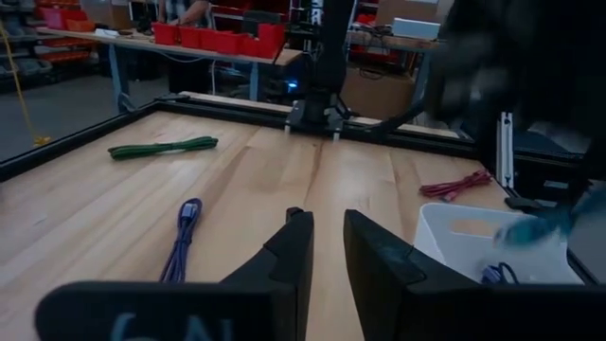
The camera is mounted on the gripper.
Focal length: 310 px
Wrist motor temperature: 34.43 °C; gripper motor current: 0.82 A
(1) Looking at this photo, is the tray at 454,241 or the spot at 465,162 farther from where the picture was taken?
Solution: The spot at 465,162.
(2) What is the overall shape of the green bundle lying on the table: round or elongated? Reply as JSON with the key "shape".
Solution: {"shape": "elongated"}
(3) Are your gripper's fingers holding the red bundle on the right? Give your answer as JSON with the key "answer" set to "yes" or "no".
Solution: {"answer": "no"}
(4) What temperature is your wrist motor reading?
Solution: My wrist motor is reading 34.43 °C.
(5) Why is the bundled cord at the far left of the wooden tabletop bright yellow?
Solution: The bundled cord at the far left of the tabletop is green, not yellow.
